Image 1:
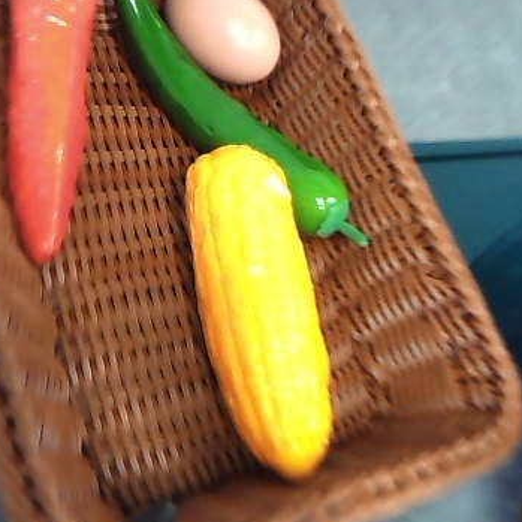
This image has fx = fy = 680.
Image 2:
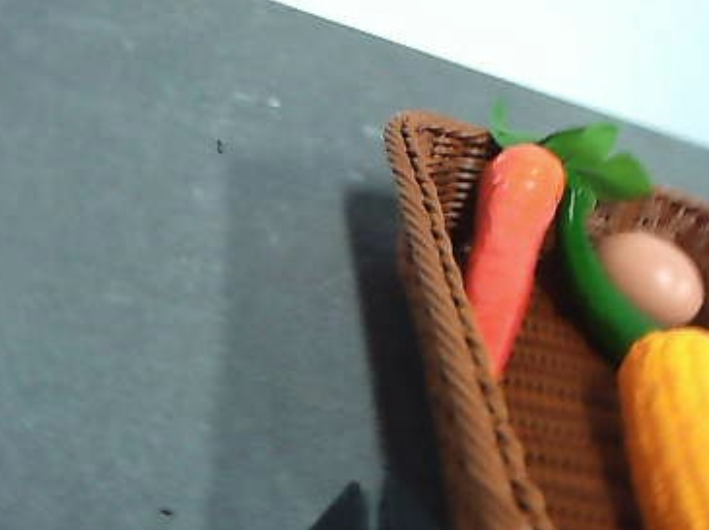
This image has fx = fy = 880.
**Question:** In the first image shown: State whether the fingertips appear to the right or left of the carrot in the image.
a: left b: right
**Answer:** b

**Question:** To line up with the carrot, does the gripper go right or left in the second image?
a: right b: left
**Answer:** a

